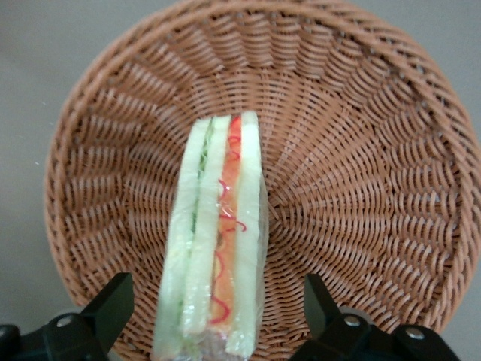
Does the left side of the frame lie nearer to the basket at <361, 173> than the right side does?
no
Assuming grippers parked at each side edge of the image and the closer one picks things up, will the right gripper pick up the basket at <361, 173>?
yes
